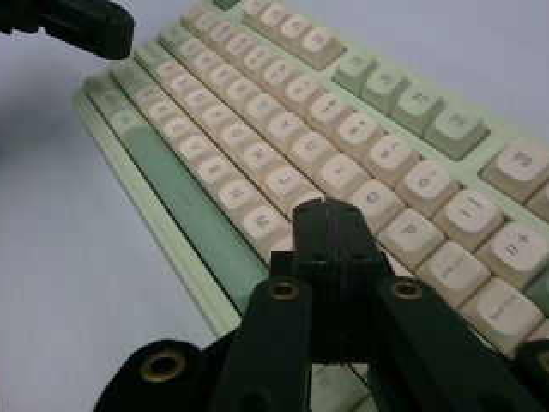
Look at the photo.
40 centimeters: is the long green space bar farther than that from the camera? Write 1 for yes and 0 for no. It may not be in the frame, in which case answer "none".
0
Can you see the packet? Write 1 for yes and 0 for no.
0
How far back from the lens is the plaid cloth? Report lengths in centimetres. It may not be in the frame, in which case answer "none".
none
